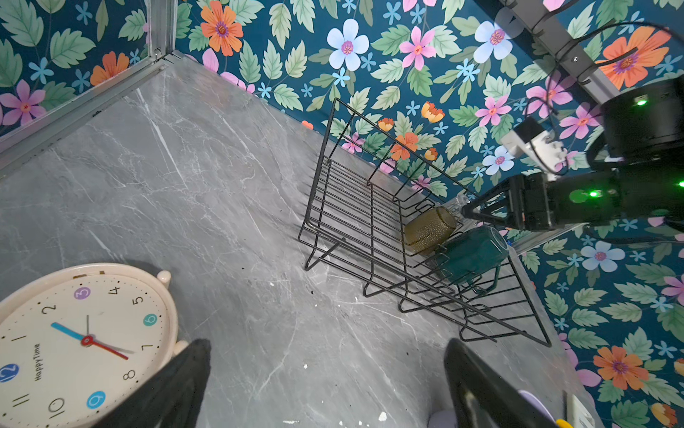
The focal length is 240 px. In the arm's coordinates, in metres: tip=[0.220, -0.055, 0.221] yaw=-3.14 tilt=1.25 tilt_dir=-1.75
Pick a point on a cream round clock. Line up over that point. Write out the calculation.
Cream round clock: pixel (89, 324)
Going straight down, the gripper lands at: (218, 413)
Error right in the image ≈ -0.125 m
Error up in the image ≈ 0.048 m
Image right, in the arm's axes = (cos(yaw), sin(yaw)) = (cos(-3.14), sin(-3.14)) = (-1.000, -0.002)
Image up, in the arm's axes = (-sin(yaw), cos(yaw)) = (0.002, -1.000)
Move = error right × image right + error up × image up = -0.125 × (-1.000, -0.002) + 0.048 × (0.002, -1.000) = (0.125, -0.048) m
New position = tip + move = (0.220, -0.055) + (0.125, -0.048) = (0.345, -0.103) m
Distance to move = √(0.125² + (-0.048)²) = 0.134 m
Lined up to begin with (within 0.02 m)? 0.134 ≥ 0.02, so no
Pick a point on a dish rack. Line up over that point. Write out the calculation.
Dish rack: pixel (362, 207)
Going straight down, the gripper lands at: (218, 413)
Error right in the image ≈ 0.201 m
Error up in the image ≈ 0.342 m
Image right, in the arm's axes = (cos(yaw), sin(yaw)) = (cos(-3.14), sin(-3.14)) = (-1.000, -0.002)
Image up, in the arm's axes = (-sin(yaw), cos(yaw)) = (0.002, -1.000)
Move = error right × image right + error up × image up = 0.201 × (-1.000, -0.002) + 0.342 × (0.002, -1.000) = (-0.200, -0.342) m
New position = tip + move = (0.220, -0.055) + (-0.200, -0.342) = (0.020, -0.397) m
Distance to move = √((-0.200)² + (-0.342)²) = 0.396 m
Lined up to begin with (within 0.02 m)? 0.396 ≥ 0.02, so no
